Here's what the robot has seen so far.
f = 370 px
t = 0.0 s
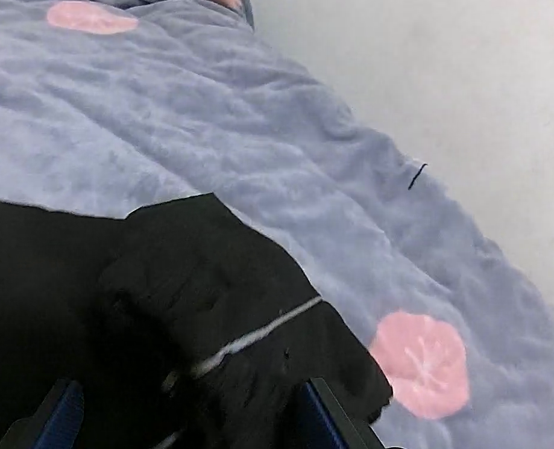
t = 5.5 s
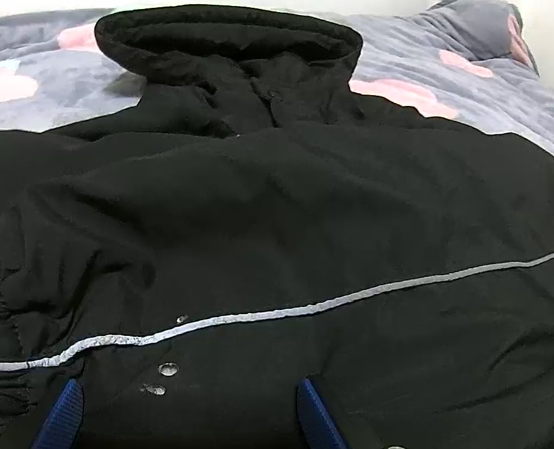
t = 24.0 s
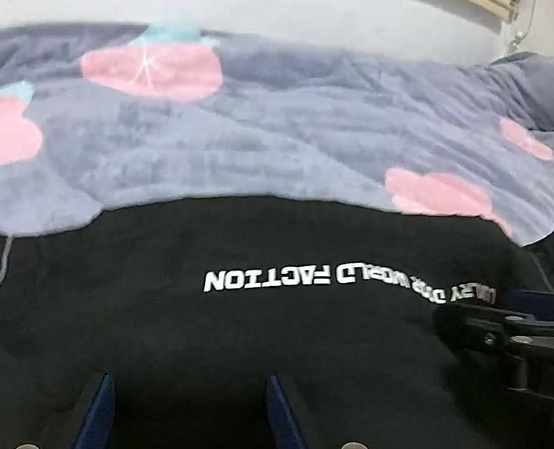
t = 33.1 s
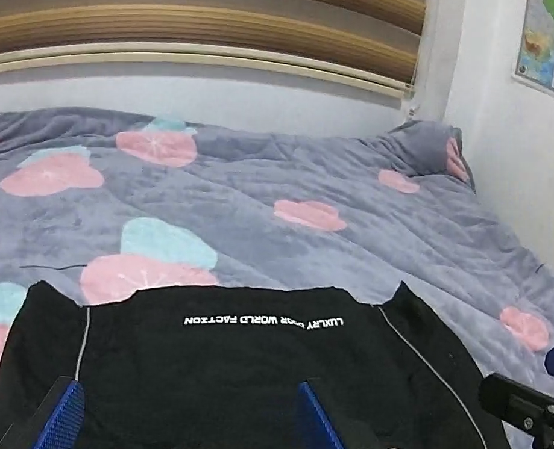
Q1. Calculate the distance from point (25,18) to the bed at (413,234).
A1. Best guess: 1.100m.

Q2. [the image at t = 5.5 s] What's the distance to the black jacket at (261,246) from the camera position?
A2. I'd estimate 0.140m.

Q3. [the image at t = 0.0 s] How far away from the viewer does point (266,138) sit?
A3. I'd say 0.391m.

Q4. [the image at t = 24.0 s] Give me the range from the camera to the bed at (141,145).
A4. Its depth is about 0.353m.

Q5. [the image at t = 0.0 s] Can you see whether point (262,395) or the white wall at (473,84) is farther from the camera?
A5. Farther: the white wall at (473,84)

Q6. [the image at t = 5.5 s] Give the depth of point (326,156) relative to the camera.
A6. Roughly 0.169m from the viewpoint.

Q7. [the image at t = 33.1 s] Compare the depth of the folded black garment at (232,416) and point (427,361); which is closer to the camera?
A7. It's the folded black garment at (232,416).

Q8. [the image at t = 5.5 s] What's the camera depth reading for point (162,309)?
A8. Its depth is about 0.118m.

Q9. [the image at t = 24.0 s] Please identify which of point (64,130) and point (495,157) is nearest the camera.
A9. That's point (64,130).

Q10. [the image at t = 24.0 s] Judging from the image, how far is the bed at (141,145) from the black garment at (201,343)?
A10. It comes to 0.284m.

